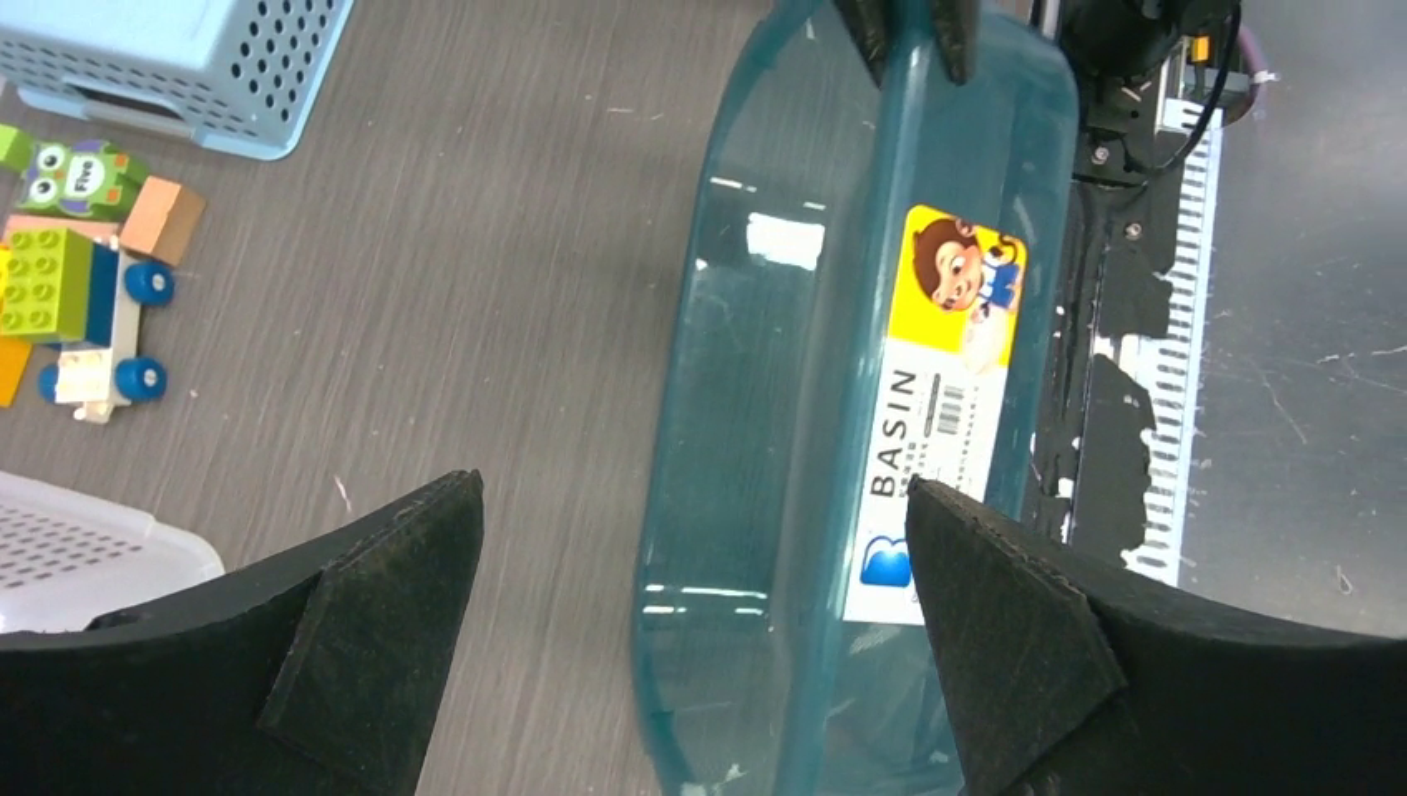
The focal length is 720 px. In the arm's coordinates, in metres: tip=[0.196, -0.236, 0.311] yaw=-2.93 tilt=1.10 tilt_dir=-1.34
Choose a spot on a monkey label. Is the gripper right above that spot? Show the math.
Monkey label: pixel (944, 357)
Going straight down, the gripper lands at: (718, 538)
Gap right in the image ≈ 0.072 m
Gap up in the image ≈ 0.045 m
Image right, in the arm's axes = (cos(yaw), sin(yaw)) = (cos(-2.93), sin(-2.93)) = (-0.978, -0.210)
Image up, in the arm's axes = (-sin(yaw), cos(yaw)) = (0.210, -0.978)
Move = gap right * image right + gap up * image up = 0.072 * (-0.978, -0.210) + 0.045 * (0.210, -0.978) = (-0.061, -0.059) m
Goal = tip + move = (0.196, -0.236) + (-0.061, -0.059) = (0.135, -0.295) m
Length of the move = sqrt((-0.061)^2 + (-0.059)^2) = 0.085 m
Lined up (within 0.02 m)? 0.085 >= 0.02, so no
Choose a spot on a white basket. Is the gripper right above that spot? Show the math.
White basket: pixel (95, 559)
Going straight down, the gripper lands at: (718, 538)
Gap right in the image ≈ -0.351 m
Gap up in the image ≈ -0.015 m
Image right, in the arm's axes = (cos(yaw), sin(yaw)) = (cos(-2.93), sin(-2.93)) = (-0.978, -0.210)
Image up, in the arm's axes = (-sin(yaw), cos(yaw)) = (0.210, -0.978)
Move = gap right * image right + gap up * image up = -0.351 * (-0.978, -0.210) + (-0.015) * (0.210, -0.978) = (0.340, 0.088) m
Goal = tip + move = (0.196, -0.236) + (0.340, 0.088) = (0.536, -0.148) m
Length of the move = sqrt(0.340^2 + 0.088^2) = 0.351 m
Lined up (within 0.02 m)? 0.351 >= 0.02, so no
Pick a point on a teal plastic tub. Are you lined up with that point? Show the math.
Teal plastic tub: pixel (871, 264)
Going straight down, the gripper lands at: (718, 538)
Gap right in the image ≈ 0.048 m
Gap up in the image ≈ 0.067 m
Image right, in the arm's axes = (cos(yaw), sin(yaw)) = (cos(-2.93), sin(-2.93)) = (-0.978, -0.210)
Image up, in the arm's axes = (-sin(yaw), cos(yaw)) = (0.210, -0.978)
Move = gap right * image right + gap up * image up = 0.048 * (-0.978, -0.210) + 0.067 * (0.210, -0.978) = (-0.033, -0.076) m
Goal = tip + move = (0.196, -0.236) + (-0.033, -0.076) = (0.163, -0.312) m
Length of the move = sqrt((-0.033)^2 + (-0.076)^2) = 0.083 m
Lined up (within 0.02 m)? 0.083 >= 0.02, so no
